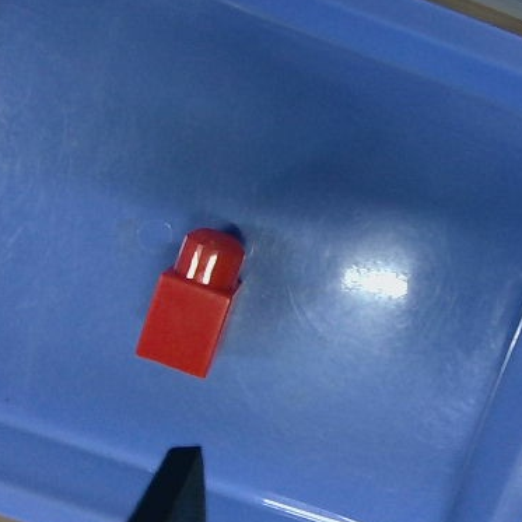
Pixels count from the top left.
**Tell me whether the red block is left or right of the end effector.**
Should be left.

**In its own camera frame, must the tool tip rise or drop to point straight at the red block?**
It's up.

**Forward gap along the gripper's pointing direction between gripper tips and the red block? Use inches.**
4.2 inches.

